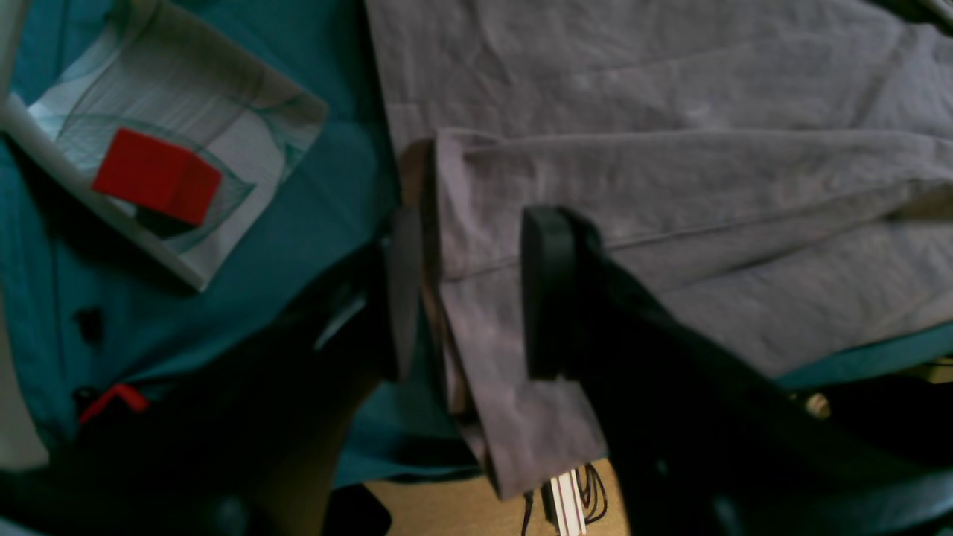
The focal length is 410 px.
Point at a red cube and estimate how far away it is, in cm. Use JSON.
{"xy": [157, 175], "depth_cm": 17.3}
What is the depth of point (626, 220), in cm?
22.0
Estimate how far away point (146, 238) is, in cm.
18.6
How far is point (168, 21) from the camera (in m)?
0.196
